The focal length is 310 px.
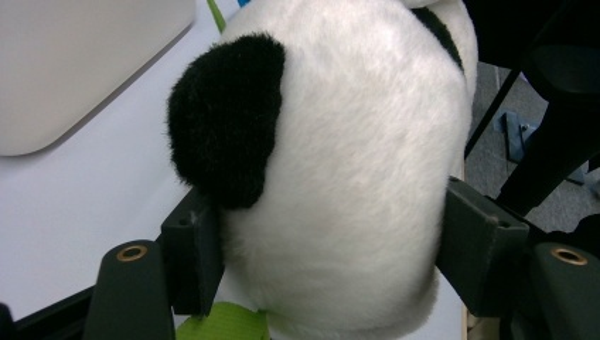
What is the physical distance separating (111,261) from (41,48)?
0.20m

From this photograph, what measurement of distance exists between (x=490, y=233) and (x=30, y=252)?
0.24 metres

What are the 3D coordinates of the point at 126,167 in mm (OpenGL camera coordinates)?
(-130, 2, -229)

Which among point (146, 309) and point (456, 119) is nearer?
point (146, 309)

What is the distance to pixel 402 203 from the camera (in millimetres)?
66

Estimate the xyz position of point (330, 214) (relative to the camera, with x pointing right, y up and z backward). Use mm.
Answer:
(6, -9, -65)

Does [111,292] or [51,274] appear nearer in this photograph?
[111,292]

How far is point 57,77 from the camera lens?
20.8 cm

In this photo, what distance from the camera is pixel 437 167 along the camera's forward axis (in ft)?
0.23

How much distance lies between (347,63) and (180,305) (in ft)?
0.23

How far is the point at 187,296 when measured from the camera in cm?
7.4

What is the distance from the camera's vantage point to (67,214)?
20.3 centimetres

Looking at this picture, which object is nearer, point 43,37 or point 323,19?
point 323,19

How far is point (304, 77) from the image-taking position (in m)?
0.06

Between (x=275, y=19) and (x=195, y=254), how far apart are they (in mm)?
56

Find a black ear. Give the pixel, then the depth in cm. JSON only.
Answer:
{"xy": [227, 121], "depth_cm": 6.1}

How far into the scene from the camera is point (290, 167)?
64 millimetres

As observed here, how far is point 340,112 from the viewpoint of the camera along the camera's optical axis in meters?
0.06
